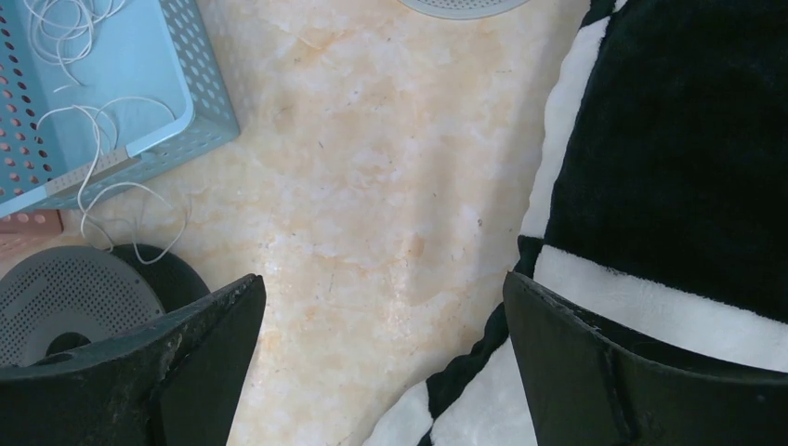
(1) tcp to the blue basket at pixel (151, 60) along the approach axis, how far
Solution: About 30.1 cm
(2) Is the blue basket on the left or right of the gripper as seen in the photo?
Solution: Left
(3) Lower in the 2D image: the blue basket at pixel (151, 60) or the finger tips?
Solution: The finger tips
